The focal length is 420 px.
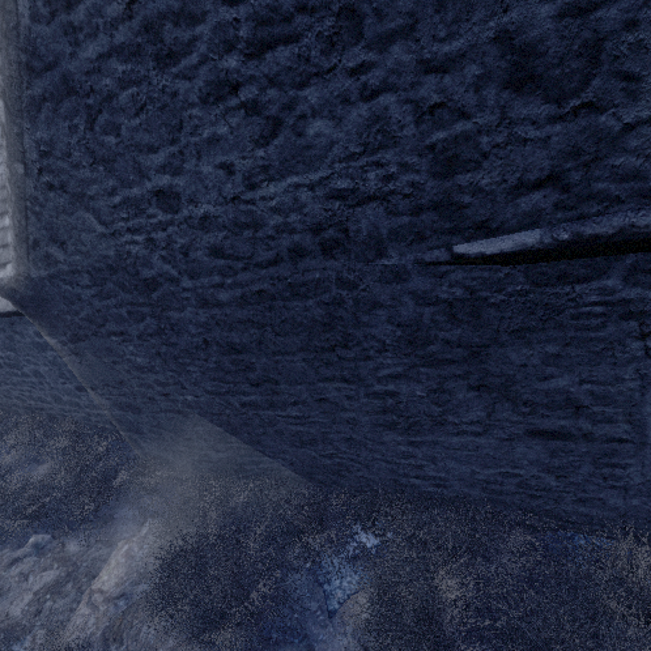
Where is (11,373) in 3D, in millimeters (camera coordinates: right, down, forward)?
(-5524, 839, 6899)

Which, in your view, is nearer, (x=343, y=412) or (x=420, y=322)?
(x=420, y=322)

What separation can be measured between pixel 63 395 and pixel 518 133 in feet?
23.7

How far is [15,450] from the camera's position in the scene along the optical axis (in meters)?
7.46

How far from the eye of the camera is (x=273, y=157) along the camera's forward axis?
249cm

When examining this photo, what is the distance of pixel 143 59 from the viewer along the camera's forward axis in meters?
2.36

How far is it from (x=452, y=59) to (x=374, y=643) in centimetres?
387

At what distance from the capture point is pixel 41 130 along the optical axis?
2866 mm

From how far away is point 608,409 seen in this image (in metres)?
2.89

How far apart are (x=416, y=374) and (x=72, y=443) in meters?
6.47

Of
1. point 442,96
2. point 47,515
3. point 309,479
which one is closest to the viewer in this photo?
point 442,96

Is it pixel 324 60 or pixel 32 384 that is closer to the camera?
pixel 324 60

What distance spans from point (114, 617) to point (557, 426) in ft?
15.5

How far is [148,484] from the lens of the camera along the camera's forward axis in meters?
5.47

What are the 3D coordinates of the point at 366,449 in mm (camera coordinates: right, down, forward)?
(367, 1150, 3941)

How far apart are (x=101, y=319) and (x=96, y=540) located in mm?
3105

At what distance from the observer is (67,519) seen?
5.59 meters

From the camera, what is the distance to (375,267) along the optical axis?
2.75 meters

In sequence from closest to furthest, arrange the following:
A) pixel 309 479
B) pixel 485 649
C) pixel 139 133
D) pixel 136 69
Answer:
pixel 136 69, pixel 139 133, pixel 485 649, pixel 309 479

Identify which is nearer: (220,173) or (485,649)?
(220,173)

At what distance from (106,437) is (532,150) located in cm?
735

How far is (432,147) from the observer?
2.21m

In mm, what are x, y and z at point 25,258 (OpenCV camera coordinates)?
(-2904, -650, 3809)
